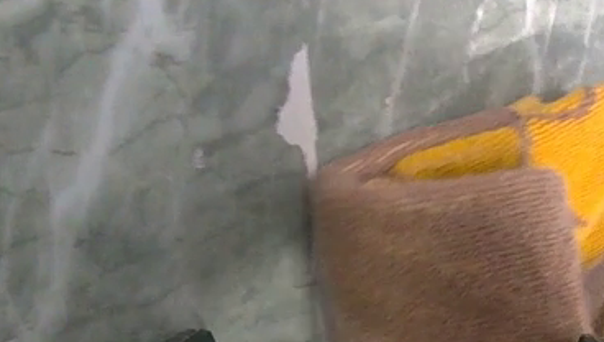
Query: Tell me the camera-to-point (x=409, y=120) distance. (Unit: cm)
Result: 18.5 cm.
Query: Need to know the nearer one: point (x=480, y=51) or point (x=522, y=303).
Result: Point (x=522, y=303).
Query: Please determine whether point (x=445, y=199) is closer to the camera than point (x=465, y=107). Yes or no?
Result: Yes.
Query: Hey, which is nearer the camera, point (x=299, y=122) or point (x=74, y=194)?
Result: Point (x=74, y=194).
